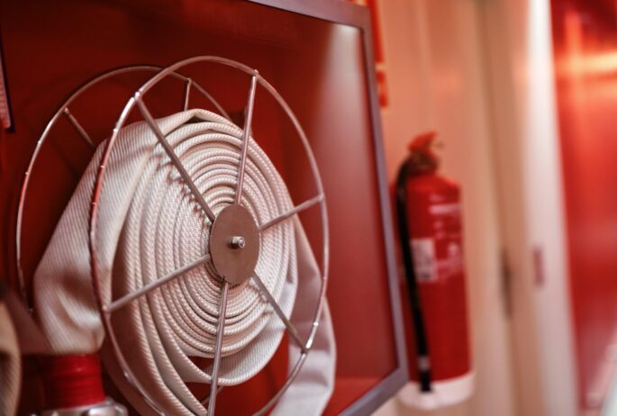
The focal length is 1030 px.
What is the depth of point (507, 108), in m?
2.39
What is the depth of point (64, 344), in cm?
116.0
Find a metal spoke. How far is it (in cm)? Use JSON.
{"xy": [246, 137], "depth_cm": 135.8}
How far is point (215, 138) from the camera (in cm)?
132.2
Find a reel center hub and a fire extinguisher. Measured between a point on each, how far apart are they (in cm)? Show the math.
Reel center hub: at (234, 244), depth ~ 132.4 cm
Fire extinguisher: at (433, 280), depth ~ 197.7 cm
Difference in the image plane ~ 34.7 cm
Depth difference = 197.7 - 132.4 = 65.3 cm
Straight-line distance = sqrt(difference in the image plane**2 + depth difference**2) = sqrt(34.7**2 + 65.3**2) = 73.9 cm
